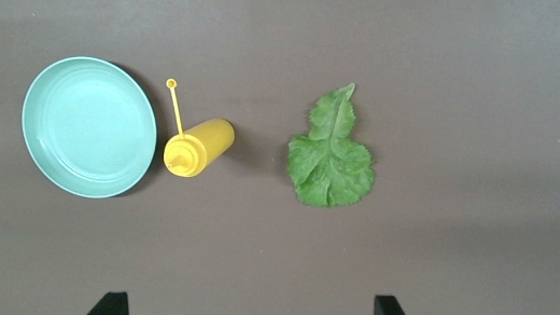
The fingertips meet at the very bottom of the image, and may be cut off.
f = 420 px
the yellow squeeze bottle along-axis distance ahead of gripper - 279 millimetres
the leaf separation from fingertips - 411 millimetres
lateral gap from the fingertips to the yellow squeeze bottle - 81 millimetres left
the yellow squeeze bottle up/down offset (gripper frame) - 30 millimetres up
